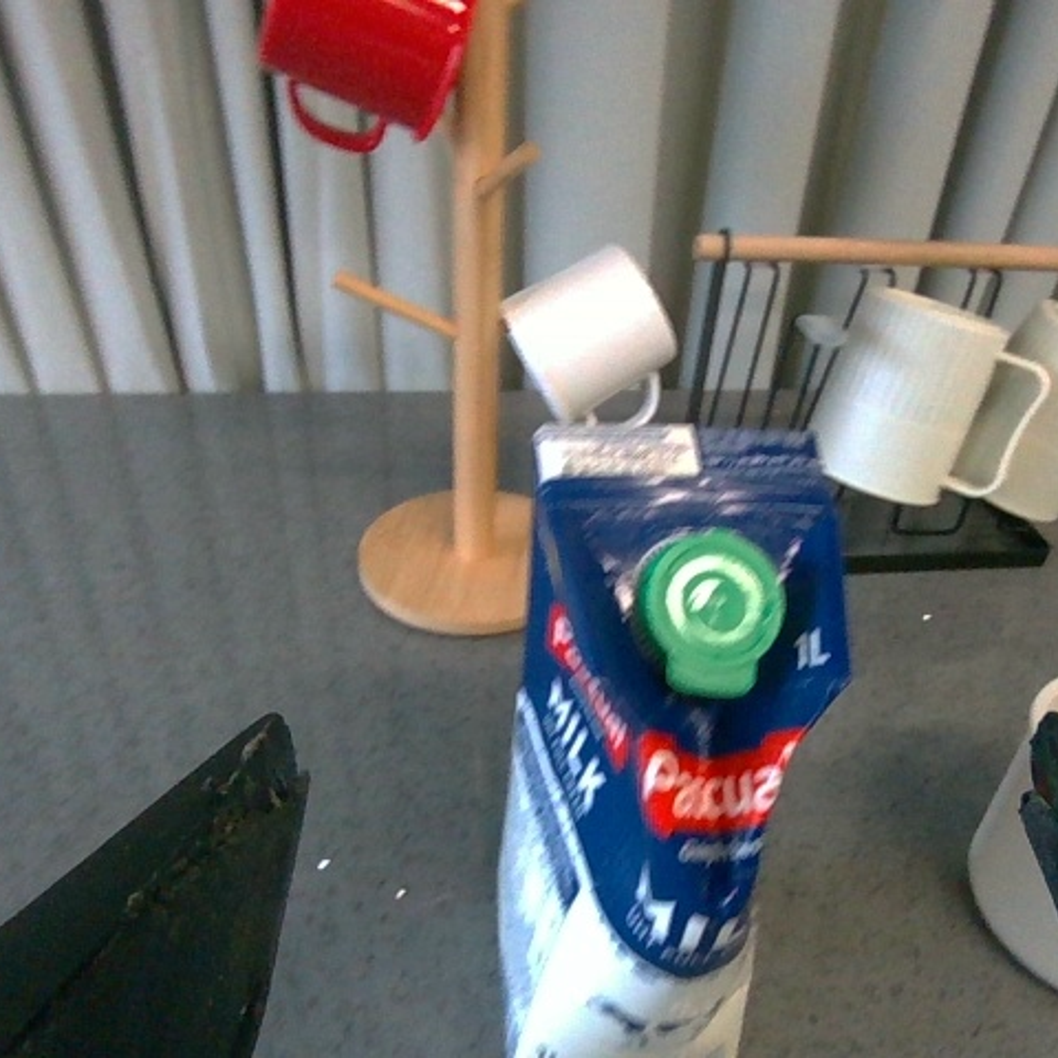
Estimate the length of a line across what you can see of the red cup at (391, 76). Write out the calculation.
Physical size ~ 6.3 cm
Opposite edges: (289, 76), (457, 76)
Size in pixels = 457 - 289 = 168 px
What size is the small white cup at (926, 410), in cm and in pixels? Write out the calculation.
Physical size ~ 9.8 cm
Opposite edges: (890, 498), (968, 313)
Size in pixels = sqrt((968 - 890)**2 + (498 - 313)**2) = 201 px
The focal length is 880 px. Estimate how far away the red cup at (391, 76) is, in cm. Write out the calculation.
Distance from the camera = focal length * physical size / size in pixels = 880 * 6.3 / 168 = 33.0 cm
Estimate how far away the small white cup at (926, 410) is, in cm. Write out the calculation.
Distance from the camera = focal length * physical size / size in pixels = 880 * 9.8 / 201 = 42.9 cm
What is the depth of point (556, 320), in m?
0.398
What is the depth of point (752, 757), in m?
0.179
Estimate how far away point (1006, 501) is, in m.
0.472
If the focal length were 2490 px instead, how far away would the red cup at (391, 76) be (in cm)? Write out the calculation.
Distance from the camera = focal length * physical size / size in pixels = 2490 * 6.3 / 168 = 93.4 cm
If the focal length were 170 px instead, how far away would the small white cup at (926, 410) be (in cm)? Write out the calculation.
Distance from the camera = focal length * physical size / size in pixels = 170 * 9.8 / 201 = 8.3 cm
